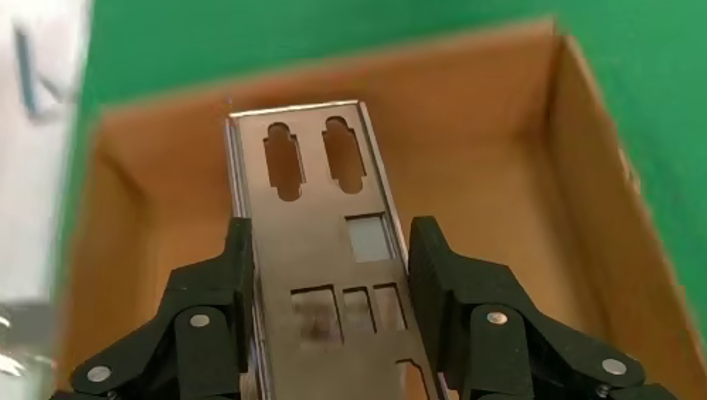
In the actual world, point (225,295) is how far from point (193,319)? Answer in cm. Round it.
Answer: around 1 cm
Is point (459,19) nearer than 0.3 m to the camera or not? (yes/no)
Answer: no
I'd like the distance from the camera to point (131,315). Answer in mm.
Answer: around 244 mm
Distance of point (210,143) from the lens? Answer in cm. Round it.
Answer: around 25 cm
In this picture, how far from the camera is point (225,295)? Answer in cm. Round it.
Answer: around 12 cm
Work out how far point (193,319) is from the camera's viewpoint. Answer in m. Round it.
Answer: around 0.12 m
